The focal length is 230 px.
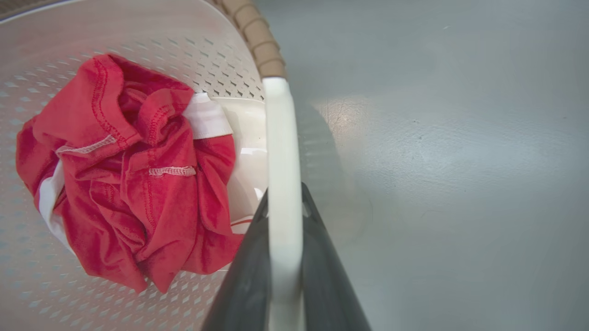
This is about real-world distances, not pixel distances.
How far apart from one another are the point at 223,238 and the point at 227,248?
0.010 meters

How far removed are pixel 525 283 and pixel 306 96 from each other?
267mm

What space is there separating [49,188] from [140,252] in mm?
106

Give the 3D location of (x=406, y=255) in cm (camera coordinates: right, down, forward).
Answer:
(10.9, 7.1, 21.6)

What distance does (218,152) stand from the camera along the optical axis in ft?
0.638

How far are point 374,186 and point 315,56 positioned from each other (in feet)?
0.469

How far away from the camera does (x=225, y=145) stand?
196 millimetres

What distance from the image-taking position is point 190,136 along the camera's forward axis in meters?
0.180

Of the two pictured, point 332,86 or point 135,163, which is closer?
point 135,163

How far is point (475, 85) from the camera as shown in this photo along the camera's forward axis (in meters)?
0.188

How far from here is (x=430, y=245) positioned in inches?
8.25

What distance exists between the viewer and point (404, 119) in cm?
20.7

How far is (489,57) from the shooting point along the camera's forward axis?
0.599 ft

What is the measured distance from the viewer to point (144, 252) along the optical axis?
178mm

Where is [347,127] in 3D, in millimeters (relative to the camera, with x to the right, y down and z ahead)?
(52, -55, 222)

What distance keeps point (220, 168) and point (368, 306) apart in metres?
0.200

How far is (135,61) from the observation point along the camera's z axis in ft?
0.552

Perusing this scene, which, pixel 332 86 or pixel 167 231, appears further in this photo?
pixel 332 86

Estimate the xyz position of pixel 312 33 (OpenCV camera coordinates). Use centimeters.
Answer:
(1.8, -15.0, 22.3)

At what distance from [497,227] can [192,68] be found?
0.288 metres
